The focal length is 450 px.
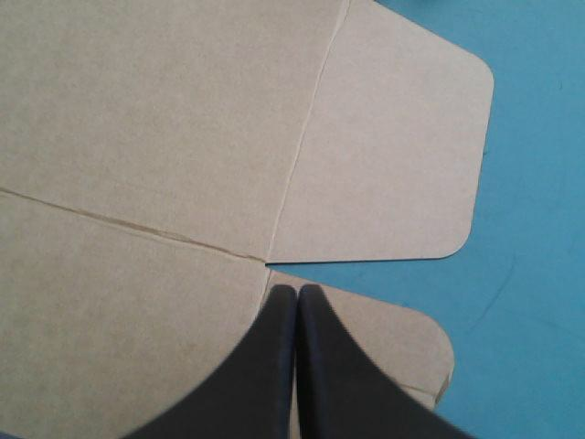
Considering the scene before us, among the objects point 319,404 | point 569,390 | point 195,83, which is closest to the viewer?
point 319,404

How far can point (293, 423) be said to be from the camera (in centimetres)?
18.7

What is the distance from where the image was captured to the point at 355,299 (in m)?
0.222

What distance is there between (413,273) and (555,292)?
2.76 inches

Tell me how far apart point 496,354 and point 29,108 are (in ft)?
0.901

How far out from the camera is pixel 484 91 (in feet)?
0.878

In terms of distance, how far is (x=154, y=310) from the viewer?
216mm

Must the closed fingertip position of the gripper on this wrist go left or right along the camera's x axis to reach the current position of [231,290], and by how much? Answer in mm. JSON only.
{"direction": "left", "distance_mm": 31}

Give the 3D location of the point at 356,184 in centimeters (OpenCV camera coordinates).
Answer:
(3.5, -0.8, 24.3)

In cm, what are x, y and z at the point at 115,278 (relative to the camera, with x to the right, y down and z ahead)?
(-8.6, 3.9, 22.2)

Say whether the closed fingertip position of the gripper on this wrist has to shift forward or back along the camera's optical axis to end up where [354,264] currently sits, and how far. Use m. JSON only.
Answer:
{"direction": "forward", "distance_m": 0.106}

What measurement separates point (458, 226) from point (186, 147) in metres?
0.152

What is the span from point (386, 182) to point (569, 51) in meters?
0.150

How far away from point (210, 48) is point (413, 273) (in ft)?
0.577

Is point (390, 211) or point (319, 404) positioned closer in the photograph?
point (319, 404)

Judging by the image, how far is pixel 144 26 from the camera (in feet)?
0.915

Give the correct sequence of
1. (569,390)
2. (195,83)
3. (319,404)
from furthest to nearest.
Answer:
(195,83) → (569,390) → (319,404)

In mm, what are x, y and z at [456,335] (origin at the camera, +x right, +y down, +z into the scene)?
(79, 65, 218)

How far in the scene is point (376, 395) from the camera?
0.234ft

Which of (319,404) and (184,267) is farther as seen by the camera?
(184,267)

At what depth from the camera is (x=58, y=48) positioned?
26.9 cm

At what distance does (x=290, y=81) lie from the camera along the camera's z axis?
0.267 meters

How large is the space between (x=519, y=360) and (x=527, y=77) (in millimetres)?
163

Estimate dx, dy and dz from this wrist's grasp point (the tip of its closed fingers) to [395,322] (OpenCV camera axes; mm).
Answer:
(49, 28, 96)

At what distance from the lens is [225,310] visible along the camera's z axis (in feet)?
0.714

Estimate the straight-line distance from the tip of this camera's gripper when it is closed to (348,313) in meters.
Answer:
0.103
